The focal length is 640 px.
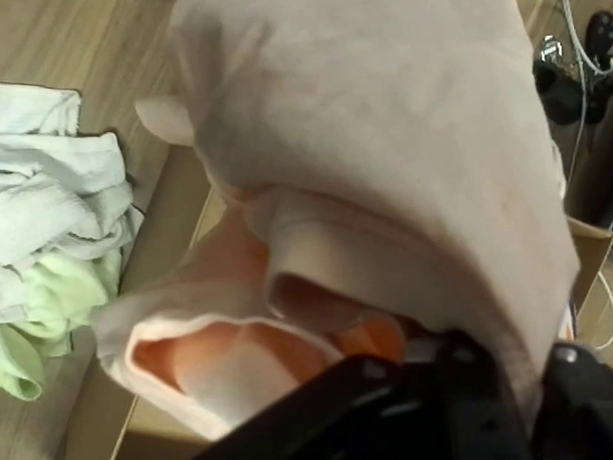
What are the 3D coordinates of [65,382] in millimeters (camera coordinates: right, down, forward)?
(-260, 166, 713)

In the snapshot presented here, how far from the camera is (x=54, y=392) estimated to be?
0.712 metres

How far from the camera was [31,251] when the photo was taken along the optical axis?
0.602m

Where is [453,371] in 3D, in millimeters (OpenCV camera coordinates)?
(28, 27, 120)

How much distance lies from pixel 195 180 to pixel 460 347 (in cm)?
43.8

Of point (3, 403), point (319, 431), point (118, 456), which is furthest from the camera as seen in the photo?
point (118, 456)

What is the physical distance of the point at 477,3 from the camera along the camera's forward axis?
164 millimetres

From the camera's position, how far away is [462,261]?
129 mm

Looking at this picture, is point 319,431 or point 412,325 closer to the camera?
point 319,431

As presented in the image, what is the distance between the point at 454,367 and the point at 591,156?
2.706 ft

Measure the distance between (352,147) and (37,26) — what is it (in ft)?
1.891

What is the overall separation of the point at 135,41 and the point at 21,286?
0.262 m

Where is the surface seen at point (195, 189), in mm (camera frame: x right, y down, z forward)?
(-90, -33, 535)

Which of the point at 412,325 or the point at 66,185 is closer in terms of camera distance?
the point at 412,325

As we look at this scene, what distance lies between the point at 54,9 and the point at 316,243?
57.6 cm

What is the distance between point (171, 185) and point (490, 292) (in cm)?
53.0

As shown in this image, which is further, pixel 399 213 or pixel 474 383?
pixel 399 213

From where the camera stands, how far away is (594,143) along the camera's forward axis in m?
0.845

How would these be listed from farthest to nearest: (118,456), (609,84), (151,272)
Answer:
(609,84), (118,456), (151,272)

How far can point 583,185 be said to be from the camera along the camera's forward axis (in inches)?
33.72

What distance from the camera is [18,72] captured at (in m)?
0.629

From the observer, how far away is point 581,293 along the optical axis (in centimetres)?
57.4

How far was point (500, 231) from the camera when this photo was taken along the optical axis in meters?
0.135
